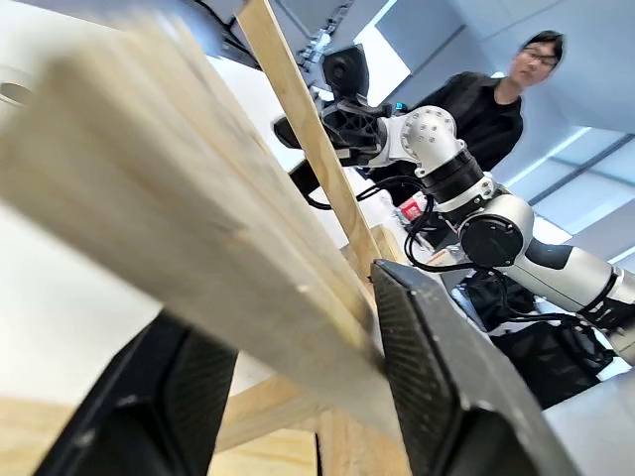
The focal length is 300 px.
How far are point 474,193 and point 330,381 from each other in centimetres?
33.3

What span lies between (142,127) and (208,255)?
21mm

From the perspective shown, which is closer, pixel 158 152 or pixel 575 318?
pixel 158 152

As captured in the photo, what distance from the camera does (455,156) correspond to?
33.4 centimetres

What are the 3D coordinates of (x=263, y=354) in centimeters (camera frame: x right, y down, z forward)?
(-1.2, 2.2, 6.6)

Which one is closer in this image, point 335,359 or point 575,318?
point 335,359

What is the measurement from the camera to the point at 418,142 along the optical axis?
33.8 centimetres

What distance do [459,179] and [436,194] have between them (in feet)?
0.096

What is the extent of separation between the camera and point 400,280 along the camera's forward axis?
2.84 inches

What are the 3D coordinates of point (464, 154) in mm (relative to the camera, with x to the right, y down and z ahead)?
(166, -111, 338)

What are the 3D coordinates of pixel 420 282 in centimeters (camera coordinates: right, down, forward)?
(2.5, 0.7, 7.1)

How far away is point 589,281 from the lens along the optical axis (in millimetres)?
324

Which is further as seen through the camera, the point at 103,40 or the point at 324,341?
the point at 324,341

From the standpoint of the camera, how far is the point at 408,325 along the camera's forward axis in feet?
0.209

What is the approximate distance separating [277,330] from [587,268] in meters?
0.402

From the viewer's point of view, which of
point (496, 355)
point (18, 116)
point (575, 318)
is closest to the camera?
point (18, 116)

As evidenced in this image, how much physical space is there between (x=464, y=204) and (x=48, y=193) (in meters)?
0.372

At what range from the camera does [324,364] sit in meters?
0.072

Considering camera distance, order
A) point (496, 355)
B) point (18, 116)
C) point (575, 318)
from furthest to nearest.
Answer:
1. point (575, 318)
2. point (496, 355)
3. point (18, 116)

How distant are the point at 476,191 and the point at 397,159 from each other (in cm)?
9.6

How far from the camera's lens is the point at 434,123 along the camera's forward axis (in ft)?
1.089

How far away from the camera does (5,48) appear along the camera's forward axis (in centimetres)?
28.7

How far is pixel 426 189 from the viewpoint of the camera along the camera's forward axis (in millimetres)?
363
